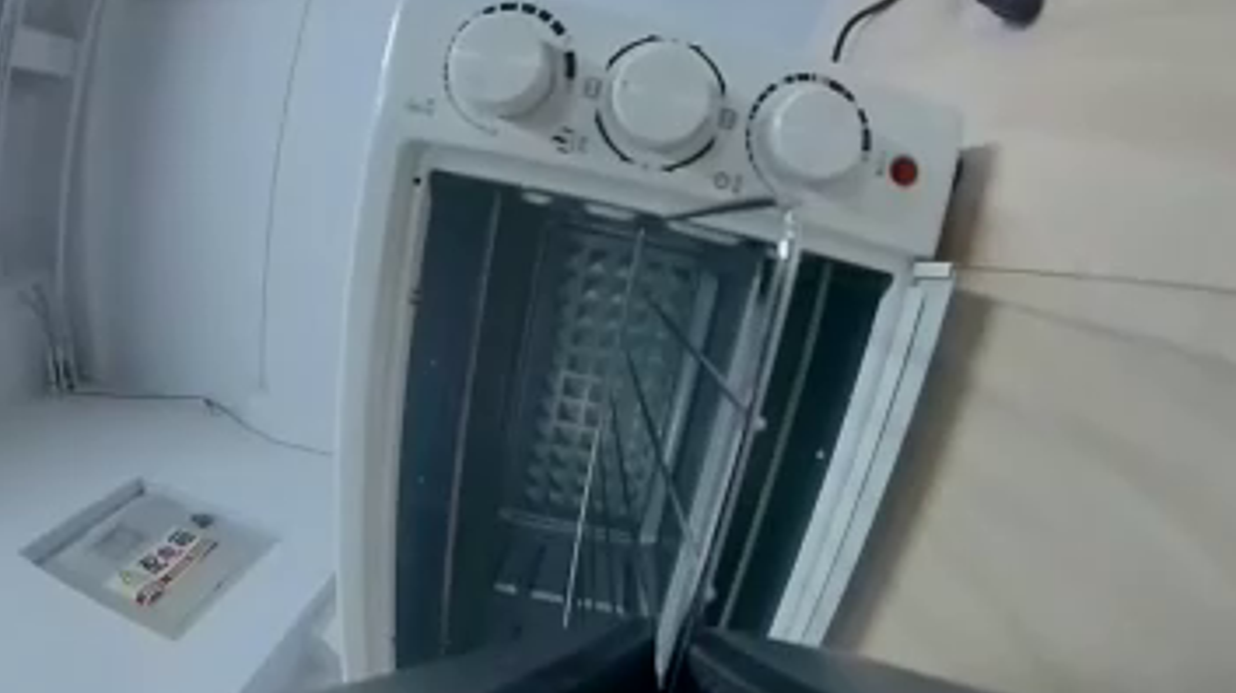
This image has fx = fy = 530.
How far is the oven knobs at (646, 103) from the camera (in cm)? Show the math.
Real size: about 4.4 cm
Edge pixels: (603, 103), (723, 103)
Size in the image = 723 - 603 = 120 px
Depth = focal length * real size / size in the image = 530 * 4.4 / 120 = 19.4 cm
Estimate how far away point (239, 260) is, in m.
1.50
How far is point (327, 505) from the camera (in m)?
1.38
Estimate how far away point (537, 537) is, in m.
0.49
